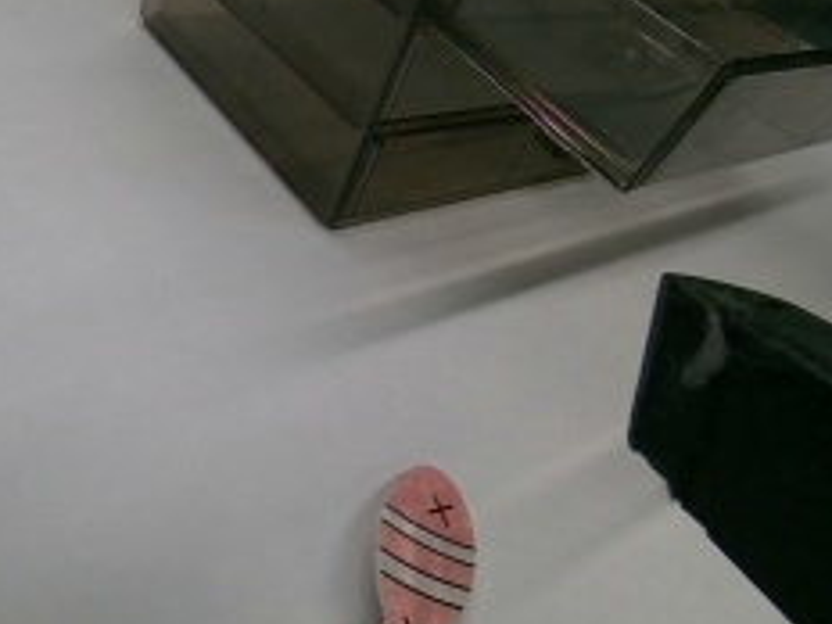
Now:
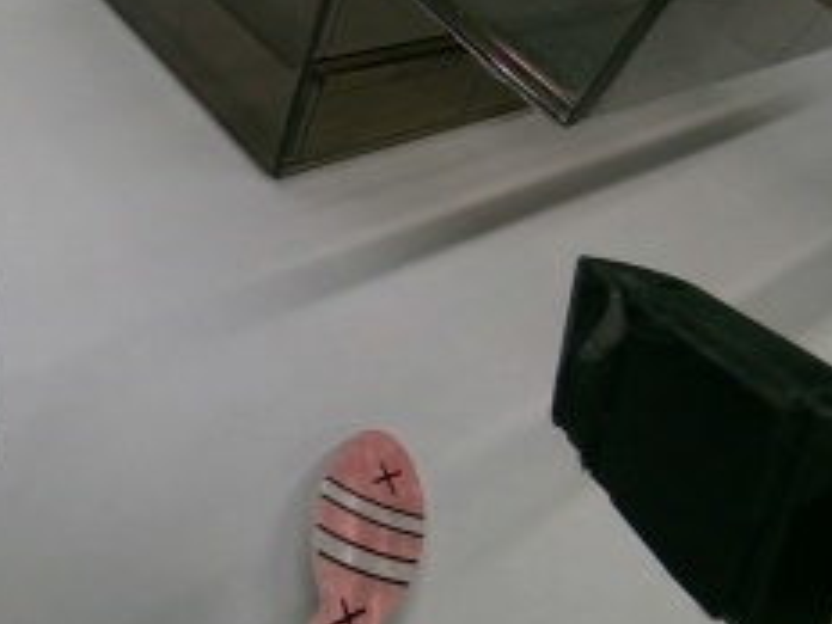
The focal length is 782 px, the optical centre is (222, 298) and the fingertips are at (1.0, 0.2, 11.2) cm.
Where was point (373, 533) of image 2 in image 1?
[430, 559]
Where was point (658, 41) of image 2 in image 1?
[709, 120]
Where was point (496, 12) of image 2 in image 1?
[557, 87]
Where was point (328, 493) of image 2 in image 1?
[387, 518]
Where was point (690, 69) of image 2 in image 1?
[714, 152]
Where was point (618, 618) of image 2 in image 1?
out of view
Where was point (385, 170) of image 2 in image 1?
[432, 228]
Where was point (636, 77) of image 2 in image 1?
[683, 150]
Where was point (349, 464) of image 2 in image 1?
[405, 495]
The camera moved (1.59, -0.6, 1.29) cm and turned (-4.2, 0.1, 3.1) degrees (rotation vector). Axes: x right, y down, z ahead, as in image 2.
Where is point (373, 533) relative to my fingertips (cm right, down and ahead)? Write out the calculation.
Same point in image 1: (430, 559)
Lens distortion: small
With the camera's turn undone = (430, 559) rotated by (4.2, -0.1, -3.1) degrees = (436, 485)
Parallax in x = 436 − 373 = 63 px
Pixels from centre = 436 − 222 = 214 px
Depth = (focal length × move right − pixels from centre × move ahead) ÷ parallax = (782 × 1.59 − 214 × 1.29) ÷ 63 = (1243.38 − 276.06) ÷ 63 = 967.32 ÷ 63 = 15.4 cm
Right of the camera = (x − centre x) × depth ÷ focal length = (373 − 222) × 15.4 ÷ 782 = 3.0 cm
Down from the camera = (y − centre y) × depth ÷ focal length = (533 − 298) × 15.4 ÷ 782 = 4.6 cm
From the fingertips = (right, down, depth) − fingertips = (3.0, 4.6, 15.4) − (1.0, 0.2, 11.2) = (2.0, 4.4, 4.2) cm
Between the fingers? no
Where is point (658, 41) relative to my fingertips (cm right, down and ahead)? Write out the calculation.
Same point in image 1: (709, 120)
Lens distortion: small
With the camera's turn undone = (709, 120) rotated by (4.2, -0.1, -3.1) degrees = (705, 32)
Parallax in x = 705 − 658 = 47 px
Pixels from centre = 705 − 222 = 483 px
Depth = (focal length × move right − pixels from centre × move ahead) ÷ parallax = (782 × 1.59 − 483 × 1.29) ÷ 47 = (1243.38 − 623.07) ÷ 47 = 620.31 ÷ 47 = 13.2 cm
Right of the camera = (x − centre x) × depth ÷ focal length = (658 − 222) × 13.2 ÷ 782 = 7.4 cm
Down from the camera = (y − centre y) × depth ÷ focal length = (41 − 298) × 13.2 ÷ 782 = -4.3 cm
From the fingertips = (right, down, depth) − fingertips = (7.4, -4.3, 13.2) − (1.0, 0.2, 11.2) = (6.4, -4.5, 2.0) cm
Between the fingers? no
